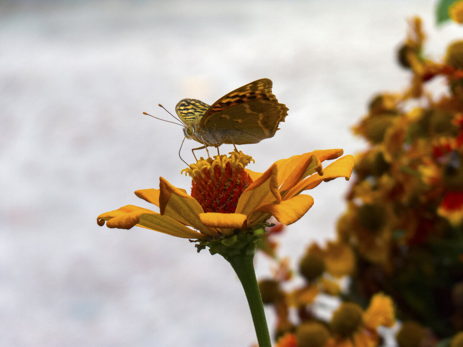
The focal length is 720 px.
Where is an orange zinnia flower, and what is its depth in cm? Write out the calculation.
Position in the image: (232, 196)
Edge pixels: (99, 223), (353, 166)
Size in pixels = sqrt((353 - 99)**2 + (223 - 166)**2) = 260 px
Physical size ~ 9.5 cm
Distance from the camera = focal length * physical size / size in pixels = 720 * 9.5 / 260 = 26.3 cm
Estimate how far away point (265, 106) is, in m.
0.28
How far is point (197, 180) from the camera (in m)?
0.29
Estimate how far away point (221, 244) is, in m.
0.26
